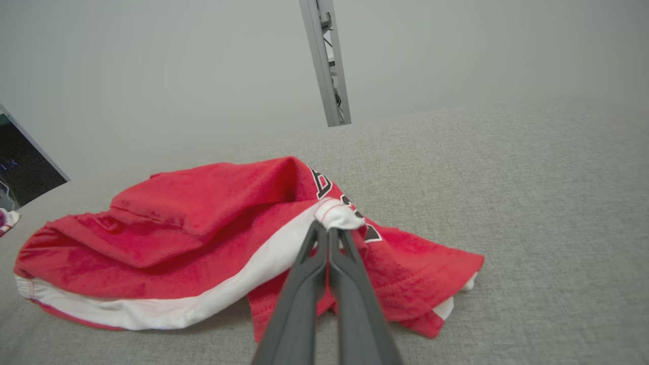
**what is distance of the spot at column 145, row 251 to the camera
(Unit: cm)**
About 18.1 cm

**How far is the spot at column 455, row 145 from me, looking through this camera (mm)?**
About 267 mm

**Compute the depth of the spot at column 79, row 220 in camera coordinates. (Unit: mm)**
About 192 mm

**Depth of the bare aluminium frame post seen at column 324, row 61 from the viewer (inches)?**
About 23.7 in

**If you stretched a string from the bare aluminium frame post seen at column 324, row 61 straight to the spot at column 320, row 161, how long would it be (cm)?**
About 42.7 cm

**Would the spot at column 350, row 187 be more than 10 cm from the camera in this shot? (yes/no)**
Yes

